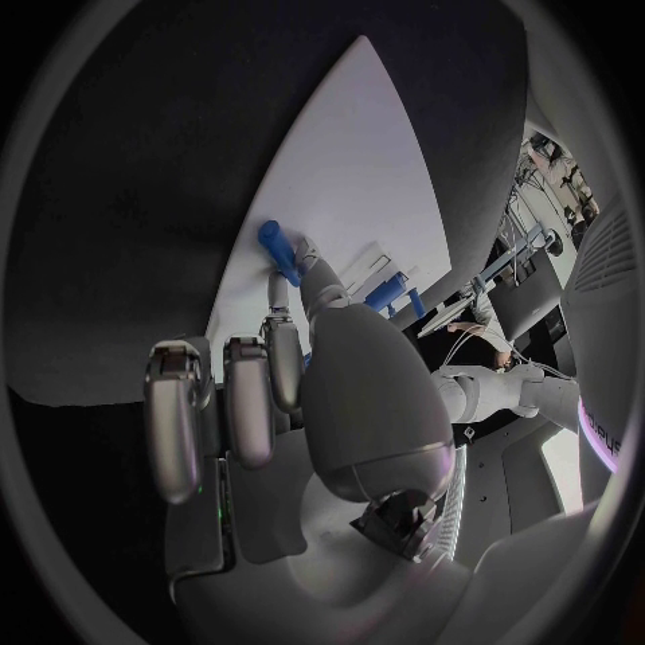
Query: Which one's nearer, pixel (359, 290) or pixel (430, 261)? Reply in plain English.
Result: In the comparison between pixel (359, 290) and pixel (430, 261), the closer to the camera is pixel (359, 290).
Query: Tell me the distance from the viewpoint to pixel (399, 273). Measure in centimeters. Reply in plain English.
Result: Pixel (399, 273) is at a depth of 18.1cm.
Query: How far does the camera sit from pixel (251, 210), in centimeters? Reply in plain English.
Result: Relative to the camera, pixel (251, 210) sits at a depth of 8.8cm.
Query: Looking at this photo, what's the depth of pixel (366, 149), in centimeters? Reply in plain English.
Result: Seen from the camera, pixel (366, 149) lies at a depth of 8.3cm.
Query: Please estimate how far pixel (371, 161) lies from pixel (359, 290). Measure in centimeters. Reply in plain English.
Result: The Euclidean distance from pixel (371, 161) to pixel (359, 290) measures 11.6cm.
